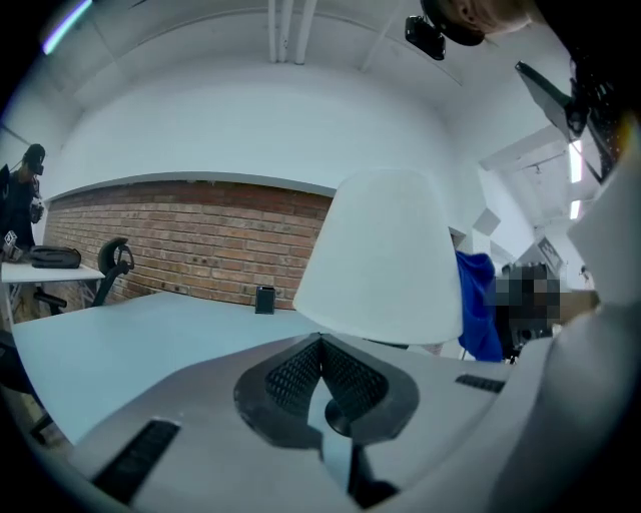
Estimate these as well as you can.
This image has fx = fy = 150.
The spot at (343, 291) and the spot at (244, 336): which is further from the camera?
The spot at (244, 336)
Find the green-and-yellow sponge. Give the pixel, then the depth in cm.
Not in this picture
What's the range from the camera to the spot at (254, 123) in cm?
69.1 centimeters
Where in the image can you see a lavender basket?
No lavender basket visible
